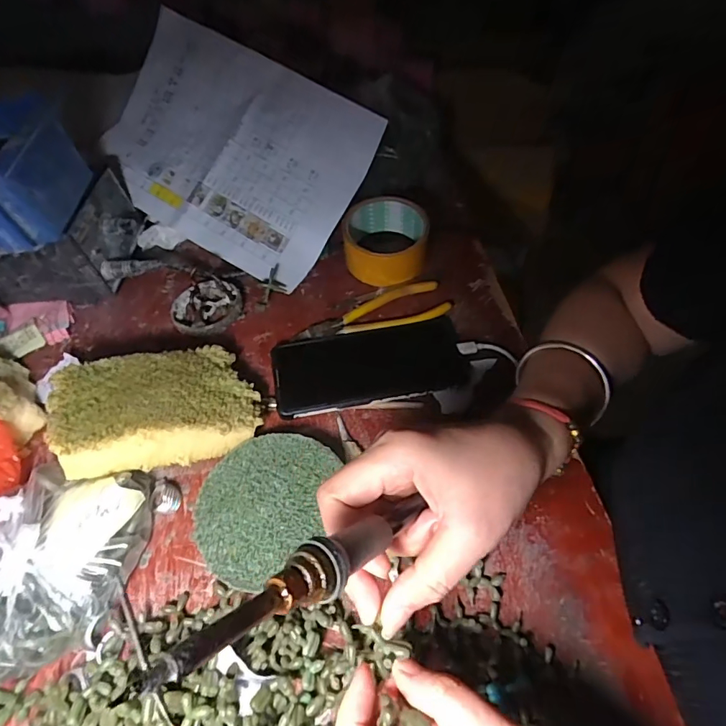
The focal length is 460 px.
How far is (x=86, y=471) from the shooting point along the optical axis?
1.051 feet

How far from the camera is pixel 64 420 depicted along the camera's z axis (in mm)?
313

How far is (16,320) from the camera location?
47.2 cm

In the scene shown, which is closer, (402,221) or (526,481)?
(526,481)

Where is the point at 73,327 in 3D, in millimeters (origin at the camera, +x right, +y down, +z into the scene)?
(-293, -36, 466)

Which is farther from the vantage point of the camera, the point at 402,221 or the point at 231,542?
the point at 402,221

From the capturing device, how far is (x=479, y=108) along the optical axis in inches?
30.67

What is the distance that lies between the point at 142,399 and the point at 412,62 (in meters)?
0.64

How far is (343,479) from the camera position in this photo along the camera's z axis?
0.729 ft

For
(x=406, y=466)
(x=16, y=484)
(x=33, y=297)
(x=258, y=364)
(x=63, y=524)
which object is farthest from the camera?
(x=33, y=297)

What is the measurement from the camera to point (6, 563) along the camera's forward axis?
0.27 m

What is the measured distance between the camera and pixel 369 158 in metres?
0.48

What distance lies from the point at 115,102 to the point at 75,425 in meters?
0.53

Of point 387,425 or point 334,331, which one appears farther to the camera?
point 334,331

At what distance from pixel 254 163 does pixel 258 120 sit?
0.05 m

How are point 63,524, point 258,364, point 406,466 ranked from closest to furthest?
point 406,466
point 63,524
point 258,364

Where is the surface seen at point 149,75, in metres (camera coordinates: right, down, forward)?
(-0.252, -0.338, 0.541)

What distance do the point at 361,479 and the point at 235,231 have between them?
375mm

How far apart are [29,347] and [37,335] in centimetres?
1.4

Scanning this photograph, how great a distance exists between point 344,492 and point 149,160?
19.37 inches

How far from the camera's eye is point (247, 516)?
31.8cm

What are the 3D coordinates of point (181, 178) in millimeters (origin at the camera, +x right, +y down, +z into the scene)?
(-205, -208, 520)

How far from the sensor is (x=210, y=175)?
1.680ft
